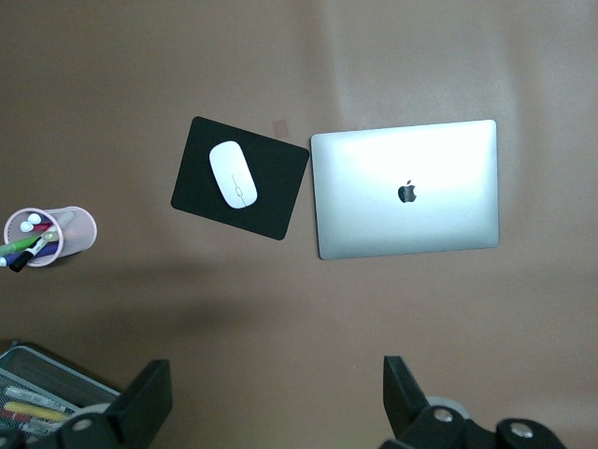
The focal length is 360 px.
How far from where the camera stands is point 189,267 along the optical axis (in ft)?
2.099

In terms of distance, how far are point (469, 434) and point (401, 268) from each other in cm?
54.0

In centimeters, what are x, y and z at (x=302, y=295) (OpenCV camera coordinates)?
(0.1, 11.7, 63.7)

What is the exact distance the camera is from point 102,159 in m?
0.623

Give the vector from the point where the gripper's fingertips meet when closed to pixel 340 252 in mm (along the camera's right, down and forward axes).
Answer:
(76, -22, 456)

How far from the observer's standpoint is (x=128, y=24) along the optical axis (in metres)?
0.595

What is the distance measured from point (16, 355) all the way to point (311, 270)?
54.8 cm

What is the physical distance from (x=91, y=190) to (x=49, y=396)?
355 mm

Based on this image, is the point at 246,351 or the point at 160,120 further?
the point at 246,351

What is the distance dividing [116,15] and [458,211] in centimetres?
65.5

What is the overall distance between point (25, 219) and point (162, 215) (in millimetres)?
197

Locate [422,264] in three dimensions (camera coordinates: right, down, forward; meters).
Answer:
(0.208, 0.062, 0.622)

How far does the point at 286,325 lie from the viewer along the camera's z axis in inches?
25.39

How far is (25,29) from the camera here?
60.3 cm

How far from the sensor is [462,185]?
0.598 metres

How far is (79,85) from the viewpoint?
24.00 inches

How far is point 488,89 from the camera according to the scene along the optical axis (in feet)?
1.916

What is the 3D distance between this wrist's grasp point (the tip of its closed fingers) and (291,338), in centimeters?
50.1

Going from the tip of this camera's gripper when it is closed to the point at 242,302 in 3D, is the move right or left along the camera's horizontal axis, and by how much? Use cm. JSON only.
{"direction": "left", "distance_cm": 9.5}

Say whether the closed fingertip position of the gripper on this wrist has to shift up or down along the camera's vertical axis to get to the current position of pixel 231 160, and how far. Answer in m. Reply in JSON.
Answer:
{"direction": "up", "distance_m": 0.174}

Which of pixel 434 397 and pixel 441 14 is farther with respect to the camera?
pixel 434 397

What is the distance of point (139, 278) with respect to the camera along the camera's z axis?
2.119 ft

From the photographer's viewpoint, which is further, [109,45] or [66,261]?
[66,261]

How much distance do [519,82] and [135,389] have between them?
26.75 inches

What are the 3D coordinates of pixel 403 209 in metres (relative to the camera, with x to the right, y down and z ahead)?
(0.170, -0.032, 0.606)
